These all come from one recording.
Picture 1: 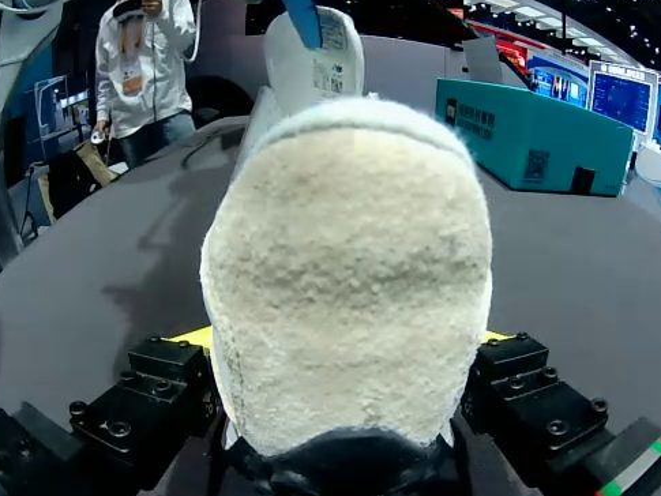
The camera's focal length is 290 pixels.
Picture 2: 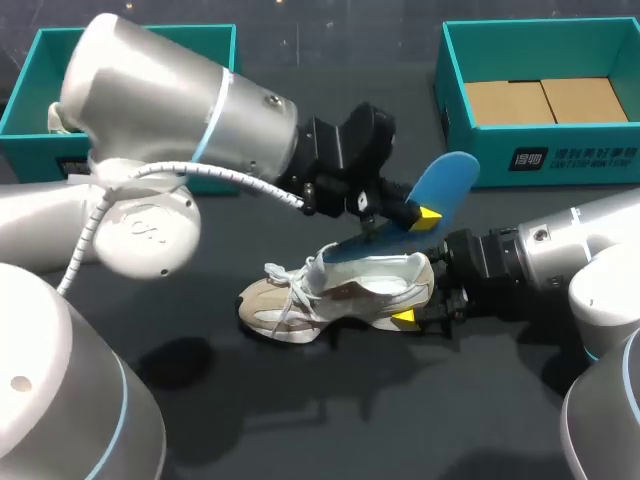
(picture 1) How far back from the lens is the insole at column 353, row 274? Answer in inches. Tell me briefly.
About 2.1in from the camera.
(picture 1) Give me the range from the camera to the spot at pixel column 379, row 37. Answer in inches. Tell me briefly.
Somewhere near 77.9in.
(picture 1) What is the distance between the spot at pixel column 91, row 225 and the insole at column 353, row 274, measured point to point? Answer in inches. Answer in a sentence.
I get 13.6in.
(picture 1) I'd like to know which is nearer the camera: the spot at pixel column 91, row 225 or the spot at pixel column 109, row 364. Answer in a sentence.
It's the spot at pixel column 109, row 364.
